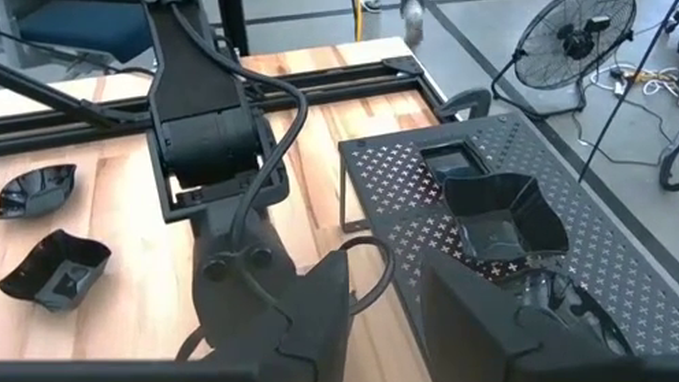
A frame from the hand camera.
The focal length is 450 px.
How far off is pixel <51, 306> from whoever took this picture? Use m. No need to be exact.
0.46

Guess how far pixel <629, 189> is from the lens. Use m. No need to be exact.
1.77

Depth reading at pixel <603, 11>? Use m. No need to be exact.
1.79

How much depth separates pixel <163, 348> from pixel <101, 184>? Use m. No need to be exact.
0.16

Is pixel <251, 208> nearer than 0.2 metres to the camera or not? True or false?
False.

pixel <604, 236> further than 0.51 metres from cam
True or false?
False.

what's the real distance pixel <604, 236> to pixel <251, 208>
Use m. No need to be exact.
0.32

